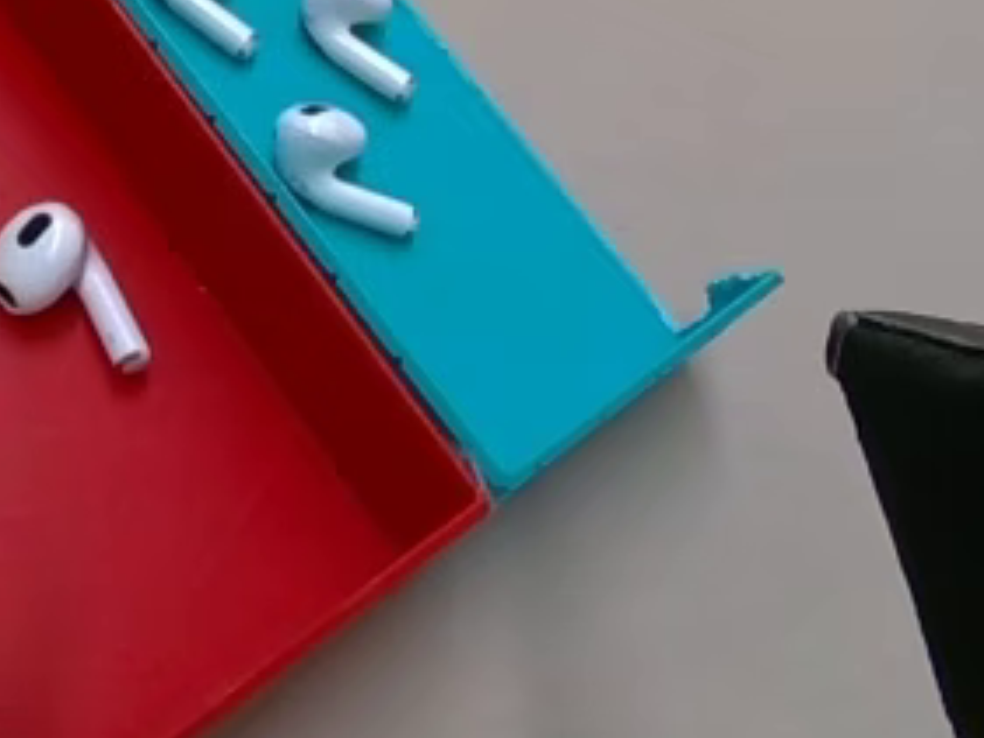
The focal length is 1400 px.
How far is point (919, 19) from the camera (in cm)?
33.4
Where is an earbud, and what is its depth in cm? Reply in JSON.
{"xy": [316, 138], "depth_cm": 24.6}
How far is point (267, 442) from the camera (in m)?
0.22
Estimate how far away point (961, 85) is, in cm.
32.6
